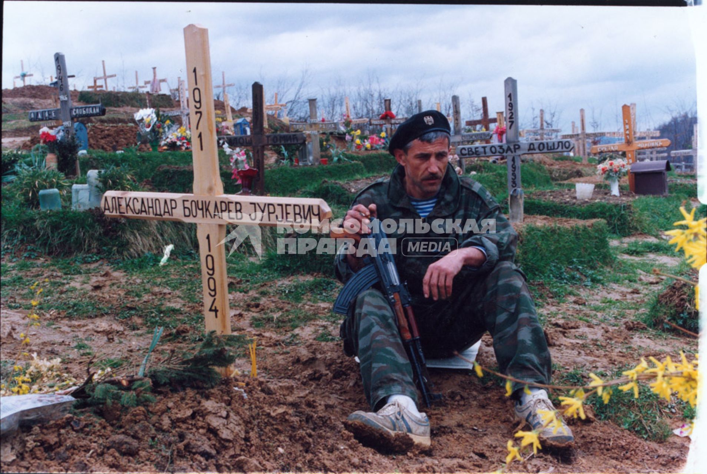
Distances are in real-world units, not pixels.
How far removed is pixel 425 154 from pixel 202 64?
121 cm

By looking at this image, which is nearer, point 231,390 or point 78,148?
point 231,390

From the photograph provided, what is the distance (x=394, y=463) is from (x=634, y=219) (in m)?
8.08

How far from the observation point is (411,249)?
3.29 metres

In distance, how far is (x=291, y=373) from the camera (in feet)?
11.9

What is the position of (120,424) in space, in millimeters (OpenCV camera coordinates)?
(-855, 688, 2254)

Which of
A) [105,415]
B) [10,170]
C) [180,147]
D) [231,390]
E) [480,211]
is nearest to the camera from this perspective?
[105,415]

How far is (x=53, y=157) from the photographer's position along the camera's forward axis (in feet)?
37.9

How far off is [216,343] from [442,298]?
104 cm

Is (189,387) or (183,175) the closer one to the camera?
(189,387)

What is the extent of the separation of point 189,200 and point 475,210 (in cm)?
148

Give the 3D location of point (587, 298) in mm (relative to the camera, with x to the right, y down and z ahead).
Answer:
(2160, 570, 5676)

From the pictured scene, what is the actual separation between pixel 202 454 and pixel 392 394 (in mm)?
827

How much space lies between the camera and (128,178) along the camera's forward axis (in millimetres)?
7742

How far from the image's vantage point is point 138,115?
1623 centimetres

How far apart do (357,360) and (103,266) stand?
3.95m

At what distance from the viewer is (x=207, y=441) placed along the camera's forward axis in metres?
2.26

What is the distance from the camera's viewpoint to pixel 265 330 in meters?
4.62

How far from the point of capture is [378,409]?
8.84ft

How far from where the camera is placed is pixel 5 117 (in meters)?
22.8

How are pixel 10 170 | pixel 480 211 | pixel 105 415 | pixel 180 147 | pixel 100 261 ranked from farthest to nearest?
1. pixel 180 147
2. pixel 10 170
3. pixel 100 261
4. pixel 480 211
5. pixel 105 415

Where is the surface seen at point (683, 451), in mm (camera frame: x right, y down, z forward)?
(1393, 909, 2598)
